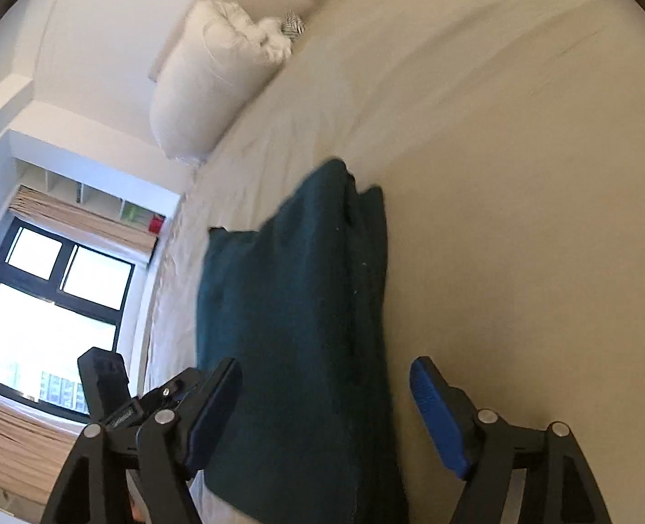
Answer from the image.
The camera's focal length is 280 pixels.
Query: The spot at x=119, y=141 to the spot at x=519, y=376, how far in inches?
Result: approximately 96.0 inches
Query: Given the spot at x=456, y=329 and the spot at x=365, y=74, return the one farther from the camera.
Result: the spot at x=365, y=74
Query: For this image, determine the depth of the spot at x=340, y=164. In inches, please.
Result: approximately 8.4 inches
